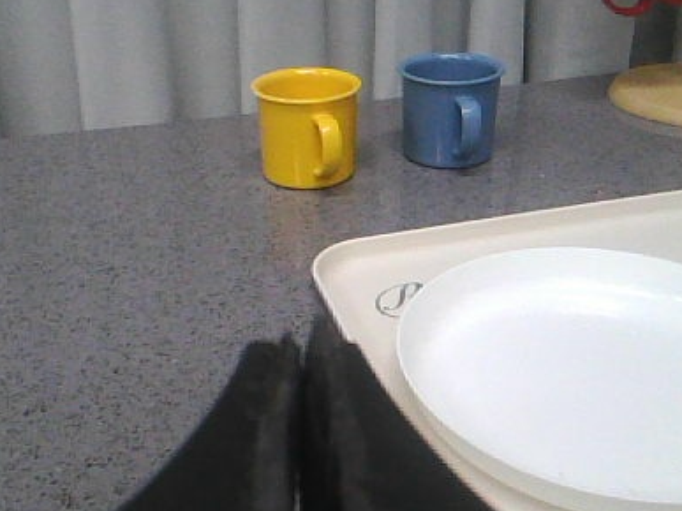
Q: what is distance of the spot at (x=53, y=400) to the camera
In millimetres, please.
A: The depth is 399 millimetres.
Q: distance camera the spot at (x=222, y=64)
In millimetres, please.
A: About 755 millimetres from the camera.
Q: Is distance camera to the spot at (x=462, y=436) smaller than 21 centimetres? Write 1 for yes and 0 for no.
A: 0
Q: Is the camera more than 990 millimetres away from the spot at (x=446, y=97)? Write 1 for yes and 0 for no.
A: 0
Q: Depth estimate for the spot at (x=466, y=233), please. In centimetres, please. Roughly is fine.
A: Close to 53 centimetres.
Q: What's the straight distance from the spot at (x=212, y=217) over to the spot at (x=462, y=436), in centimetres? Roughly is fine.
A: approx 28 centimetres
